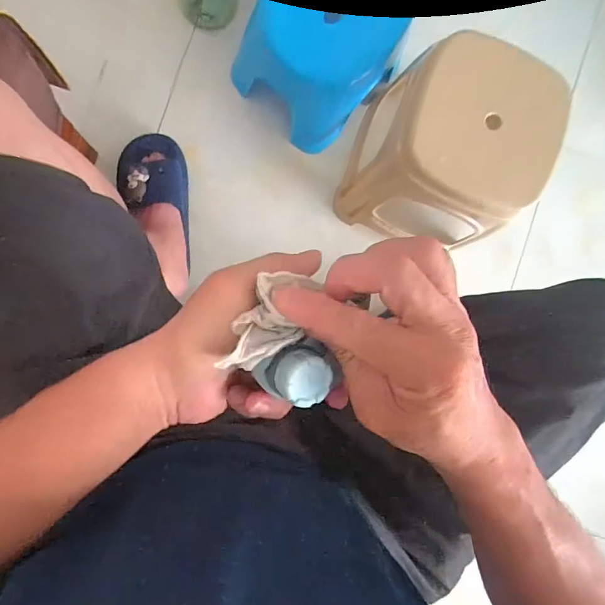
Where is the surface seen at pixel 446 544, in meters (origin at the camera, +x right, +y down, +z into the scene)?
(0.140, 0.235, 0.414)

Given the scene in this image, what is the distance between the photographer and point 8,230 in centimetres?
31.9

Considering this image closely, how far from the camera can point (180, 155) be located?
30.75 inches

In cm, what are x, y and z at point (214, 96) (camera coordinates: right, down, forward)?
(-16.9, -39.5, 82.1)

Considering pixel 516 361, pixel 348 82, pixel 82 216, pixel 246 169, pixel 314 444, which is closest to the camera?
pixel 82 216

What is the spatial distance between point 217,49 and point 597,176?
96.3cm

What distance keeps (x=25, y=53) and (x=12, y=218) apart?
0.780 feet

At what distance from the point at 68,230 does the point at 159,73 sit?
0.61 m

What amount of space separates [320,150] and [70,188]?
573 millimetres

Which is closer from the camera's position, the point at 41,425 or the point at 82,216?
the point at 41,425

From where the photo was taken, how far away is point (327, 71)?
722 millimetres

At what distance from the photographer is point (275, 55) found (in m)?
0.71

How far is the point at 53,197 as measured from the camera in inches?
13.09

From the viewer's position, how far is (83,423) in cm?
24.7

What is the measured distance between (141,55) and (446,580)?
95.8 cm

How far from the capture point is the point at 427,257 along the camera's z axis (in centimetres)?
23.9

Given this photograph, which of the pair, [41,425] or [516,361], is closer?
[41,425]

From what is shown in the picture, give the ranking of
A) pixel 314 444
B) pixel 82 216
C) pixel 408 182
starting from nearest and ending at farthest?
pixel 82 216, pixel 314 444, pixel 408 182

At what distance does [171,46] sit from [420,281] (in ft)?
2.71

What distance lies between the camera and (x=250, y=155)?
32.24 inches

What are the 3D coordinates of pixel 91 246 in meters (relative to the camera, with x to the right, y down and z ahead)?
(-0.178, -0.047, 0.360)

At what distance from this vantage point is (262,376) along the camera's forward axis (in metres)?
0.26

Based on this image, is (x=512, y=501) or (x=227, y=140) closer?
(x=512, y=501)
